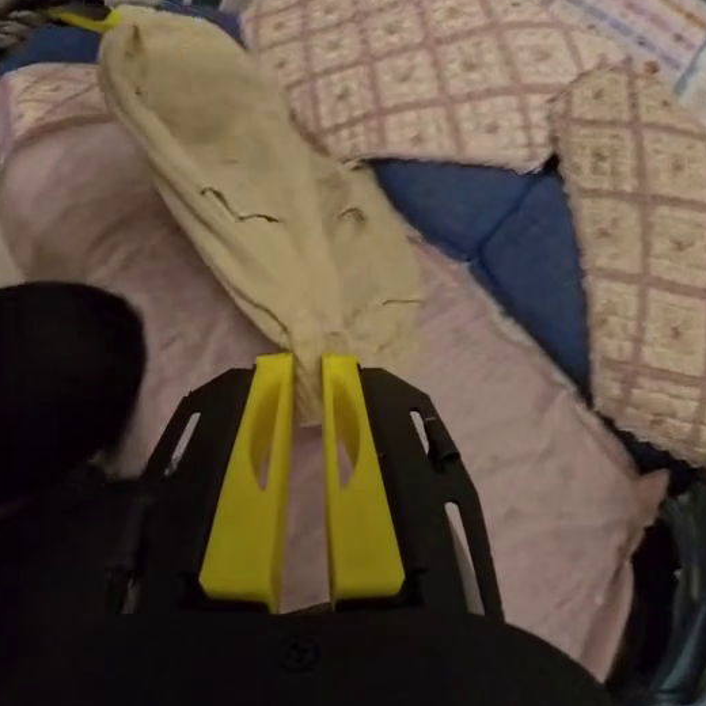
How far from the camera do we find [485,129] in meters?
0.716

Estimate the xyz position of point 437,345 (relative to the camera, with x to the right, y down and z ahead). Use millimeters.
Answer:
(135, -12, 597)

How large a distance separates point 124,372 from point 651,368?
33.47 inches

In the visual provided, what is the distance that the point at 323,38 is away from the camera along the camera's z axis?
31.81 inches

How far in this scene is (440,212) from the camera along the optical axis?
79.8cm

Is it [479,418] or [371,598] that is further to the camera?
[479,418]

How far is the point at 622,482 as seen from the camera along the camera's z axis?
0.619 metres

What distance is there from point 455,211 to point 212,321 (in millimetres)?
607

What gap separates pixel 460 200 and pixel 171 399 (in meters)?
0.705

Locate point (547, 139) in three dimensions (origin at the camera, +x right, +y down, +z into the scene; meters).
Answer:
(0.434, -0.466, 0.701)

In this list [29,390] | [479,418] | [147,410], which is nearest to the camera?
[29,390]

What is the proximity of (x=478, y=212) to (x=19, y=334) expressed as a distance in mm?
832

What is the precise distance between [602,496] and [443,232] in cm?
62.6

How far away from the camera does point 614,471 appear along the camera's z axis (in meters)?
0.629

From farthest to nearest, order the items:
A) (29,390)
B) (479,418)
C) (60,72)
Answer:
(60,72) → (479,418) → (29,390)

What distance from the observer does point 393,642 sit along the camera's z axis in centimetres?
4.6

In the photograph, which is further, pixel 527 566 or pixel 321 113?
pixel 321 113

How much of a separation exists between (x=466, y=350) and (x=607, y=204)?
435mm

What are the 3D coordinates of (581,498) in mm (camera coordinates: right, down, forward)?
(379, 235, 535)

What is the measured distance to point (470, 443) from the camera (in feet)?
1.634

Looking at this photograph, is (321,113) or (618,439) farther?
(321,113)

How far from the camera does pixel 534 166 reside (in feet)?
2.398

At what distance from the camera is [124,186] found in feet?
1.625
